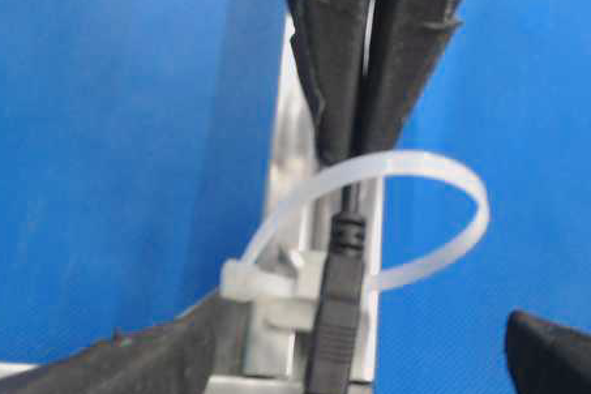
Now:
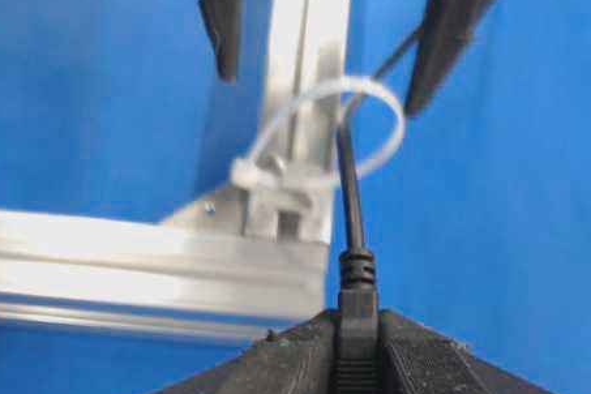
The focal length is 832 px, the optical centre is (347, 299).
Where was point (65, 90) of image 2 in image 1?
[6, 146]
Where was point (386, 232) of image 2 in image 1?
[462, 334]
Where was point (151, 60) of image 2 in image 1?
[125, 95]
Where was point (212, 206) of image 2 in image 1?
hidden
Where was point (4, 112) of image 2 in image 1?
out of view
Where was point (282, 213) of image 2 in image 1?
[302, 336]
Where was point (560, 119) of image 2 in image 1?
out of view
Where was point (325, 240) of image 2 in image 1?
[369, 377]
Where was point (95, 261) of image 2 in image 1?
out of view
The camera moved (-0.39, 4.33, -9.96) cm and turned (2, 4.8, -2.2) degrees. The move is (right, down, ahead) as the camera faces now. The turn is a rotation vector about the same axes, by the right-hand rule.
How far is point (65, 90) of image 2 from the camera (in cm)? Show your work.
Match in image 1: (6, 146)
Lens distortion: small
Without the rotation = (6, 146) rotated by (-2, -4.8, 2.2) degrees = (-70, 156)
Disparity in x = -70 − 65 = -135 px
Pixels from centre = -70 − 347 = -417 px
Depth = (focal length × move right − pixels from centre × move ahead) / disparity = (832 × (-0.39) − (-417) × (-9.96)) / (-135) = (-324.48 − 4153.32) / (-135) = -4477.8 / (-135) = 33.2 cm
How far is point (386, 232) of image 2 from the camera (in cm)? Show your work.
Match in image 1: (462, 334)
Lens distortion: small
Without the rotation = (462, 334) rotated by (-2, -4.8, 2.2) degrees = (390, 366)
Disparity in y = 366 − 232 = 134 px
Pixels from centre = 366 − 299 = 67 px
Depth = (focal length × move down − pixels from centre × move ahead) / disparity = (832 × 4.33 − 67 × (-9.96)) / 134 = (3602.56 − (-667.32)) / 134 = 4269.88 / 134 = 31.9 cm
